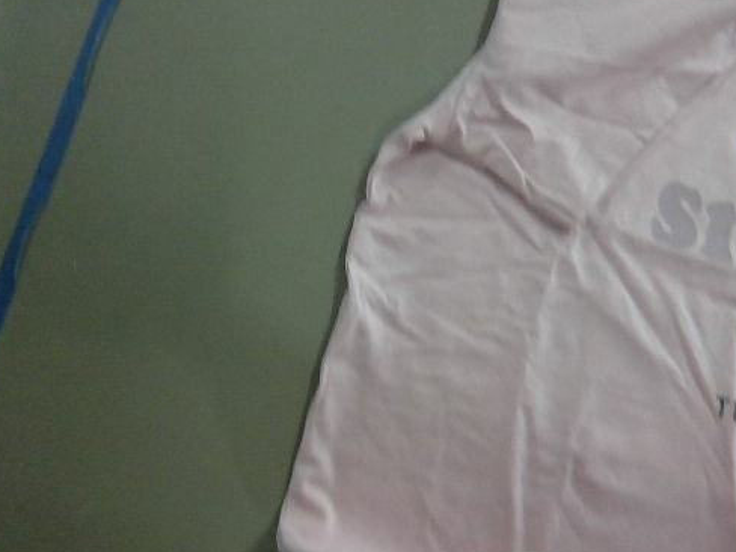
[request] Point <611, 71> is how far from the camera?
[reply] 371 millimeters
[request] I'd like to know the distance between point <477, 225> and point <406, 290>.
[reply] 49 millimeters
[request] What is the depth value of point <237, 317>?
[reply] 337 millimeters
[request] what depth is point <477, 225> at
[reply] 352 millimeters
